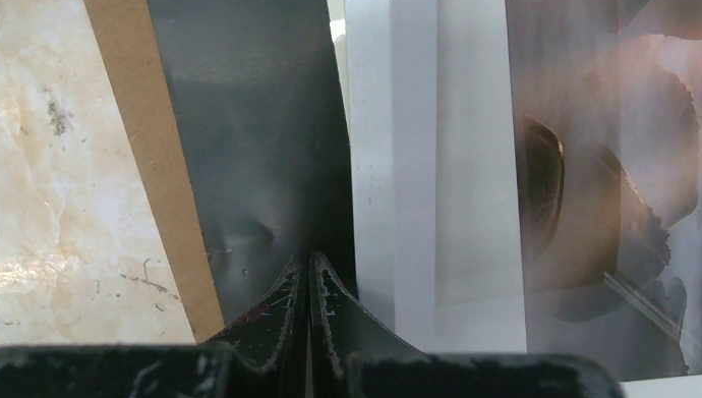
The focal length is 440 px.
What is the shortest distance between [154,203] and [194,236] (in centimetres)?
1.8

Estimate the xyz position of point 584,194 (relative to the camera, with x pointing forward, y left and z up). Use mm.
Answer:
(144, -74, 1)

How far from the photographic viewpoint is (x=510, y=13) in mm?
129

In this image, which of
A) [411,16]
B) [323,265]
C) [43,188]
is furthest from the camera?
[43,188]

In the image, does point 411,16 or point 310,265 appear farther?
point 310,265

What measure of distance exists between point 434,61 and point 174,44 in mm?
80

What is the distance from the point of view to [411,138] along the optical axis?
0.115 m

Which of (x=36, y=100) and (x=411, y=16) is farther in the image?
(x=36, y=100)

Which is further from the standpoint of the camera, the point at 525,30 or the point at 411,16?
the point at 525,30

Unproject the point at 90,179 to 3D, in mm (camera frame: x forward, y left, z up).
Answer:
(145, 90, 7)

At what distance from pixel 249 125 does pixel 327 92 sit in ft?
0.089

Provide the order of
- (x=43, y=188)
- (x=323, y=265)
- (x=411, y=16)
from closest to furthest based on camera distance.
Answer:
1. (x=411, y=16)
2. (x=323, y=265)
3. (x=43, y=188)

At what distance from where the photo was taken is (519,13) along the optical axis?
0.129 m

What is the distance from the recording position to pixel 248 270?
0.153 meters

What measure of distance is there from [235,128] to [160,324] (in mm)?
80

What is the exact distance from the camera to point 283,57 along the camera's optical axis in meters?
0.134

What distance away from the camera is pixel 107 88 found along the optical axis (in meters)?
0.137

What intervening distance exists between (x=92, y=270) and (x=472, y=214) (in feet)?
0.447

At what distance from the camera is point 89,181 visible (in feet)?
0.477

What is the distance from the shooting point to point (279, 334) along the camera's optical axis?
0.081 metres

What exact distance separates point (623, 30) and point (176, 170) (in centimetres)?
14.3

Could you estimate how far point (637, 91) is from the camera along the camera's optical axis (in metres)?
0.135

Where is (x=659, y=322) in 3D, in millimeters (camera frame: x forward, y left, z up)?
(156, -105, -42)
